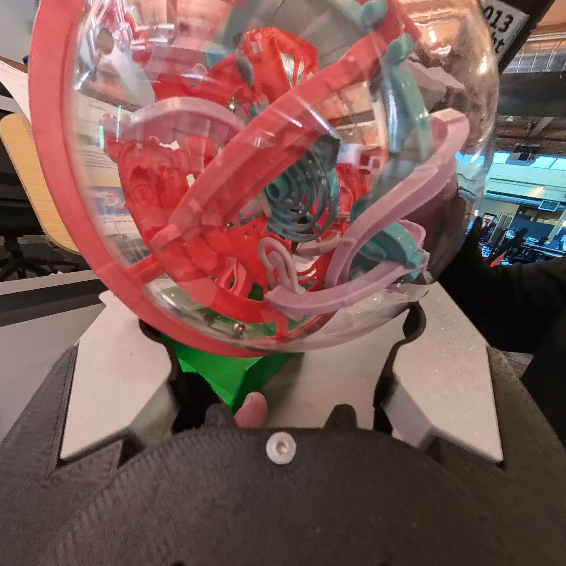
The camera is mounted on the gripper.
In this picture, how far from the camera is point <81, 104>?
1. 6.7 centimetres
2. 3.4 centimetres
1.
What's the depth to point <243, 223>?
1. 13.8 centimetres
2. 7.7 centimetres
2.
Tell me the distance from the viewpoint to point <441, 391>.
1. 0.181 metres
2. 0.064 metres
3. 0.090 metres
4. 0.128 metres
2.
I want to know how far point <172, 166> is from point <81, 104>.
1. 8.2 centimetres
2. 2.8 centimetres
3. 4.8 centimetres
2.
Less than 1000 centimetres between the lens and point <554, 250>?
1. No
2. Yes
2.
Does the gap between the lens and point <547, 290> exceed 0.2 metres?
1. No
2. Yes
2.
